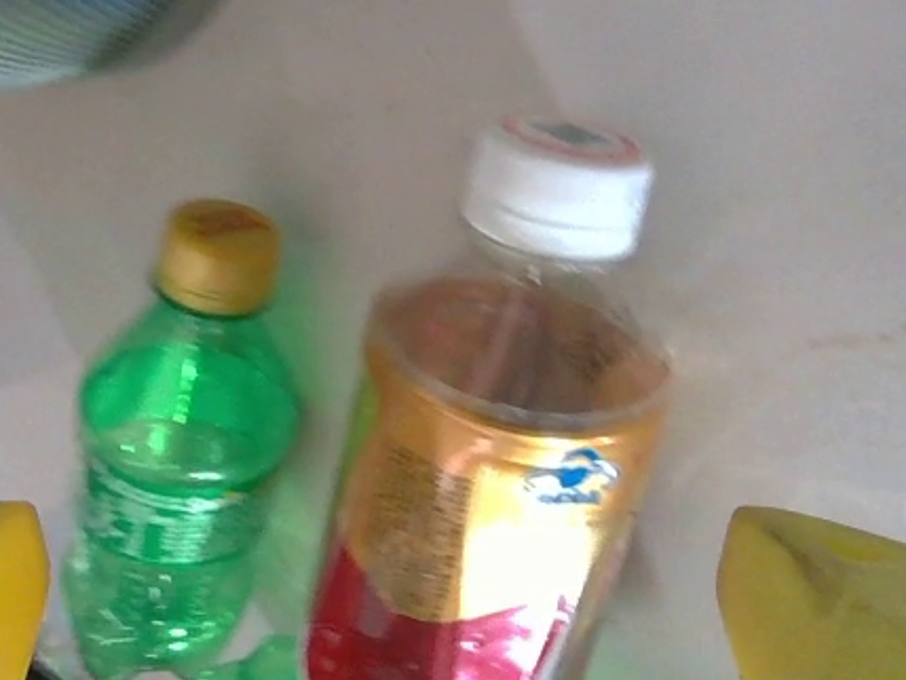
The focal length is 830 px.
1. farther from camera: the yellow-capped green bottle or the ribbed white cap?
the yellow-capped green bottle
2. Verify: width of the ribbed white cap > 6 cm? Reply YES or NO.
NO
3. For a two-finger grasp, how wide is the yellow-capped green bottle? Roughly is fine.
5 cm
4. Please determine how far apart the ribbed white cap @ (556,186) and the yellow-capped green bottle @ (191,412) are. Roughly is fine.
12 cm
